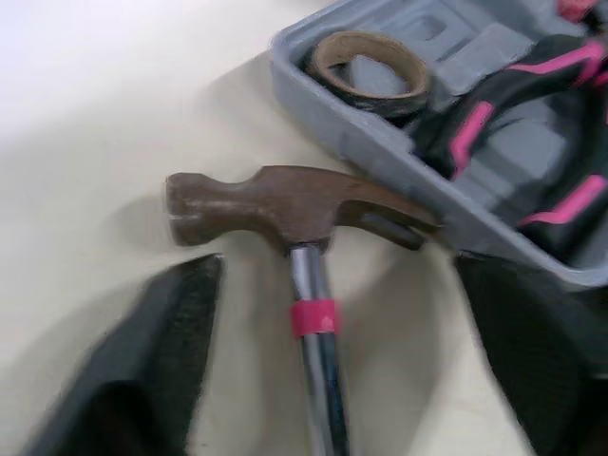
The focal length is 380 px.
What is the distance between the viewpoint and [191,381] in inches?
2.91

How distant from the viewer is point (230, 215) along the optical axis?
95 mm

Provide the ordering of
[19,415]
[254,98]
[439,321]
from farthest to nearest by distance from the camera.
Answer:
[254,98], [439,321], [19,415]

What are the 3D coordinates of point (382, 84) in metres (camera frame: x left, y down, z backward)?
(-0.026, -0.049, -0.125)

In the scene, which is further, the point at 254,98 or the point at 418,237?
the point at 254,98

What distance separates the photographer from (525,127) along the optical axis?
0.422 feet

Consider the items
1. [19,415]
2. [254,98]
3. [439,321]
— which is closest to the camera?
[19,415]

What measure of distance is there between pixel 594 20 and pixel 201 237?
0.624ft

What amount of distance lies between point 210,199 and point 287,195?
0.020 m

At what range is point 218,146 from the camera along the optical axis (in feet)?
0.393

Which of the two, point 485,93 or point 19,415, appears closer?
point 19,415

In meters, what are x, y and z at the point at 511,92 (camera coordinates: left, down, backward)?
(-0.068, -0.046, -0.122)

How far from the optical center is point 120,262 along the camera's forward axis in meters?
0.099

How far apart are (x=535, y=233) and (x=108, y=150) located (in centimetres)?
12.5

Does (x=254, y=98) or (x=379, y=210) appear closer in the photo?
(x=379, y=210)

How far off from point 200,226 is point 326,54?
0.073m

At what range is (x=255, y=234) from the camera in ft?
0.355

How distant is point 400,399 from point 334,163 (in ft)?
0.235

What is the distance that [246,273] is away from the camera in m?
0.103

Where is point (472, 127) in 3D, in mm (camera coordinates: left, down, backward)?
(-50, -30, -110)

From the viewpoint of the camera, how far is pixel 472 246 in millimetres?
102

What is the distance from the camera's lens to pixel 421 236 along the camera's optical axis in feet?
0.366

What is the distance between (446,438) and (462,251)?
1.91 inches
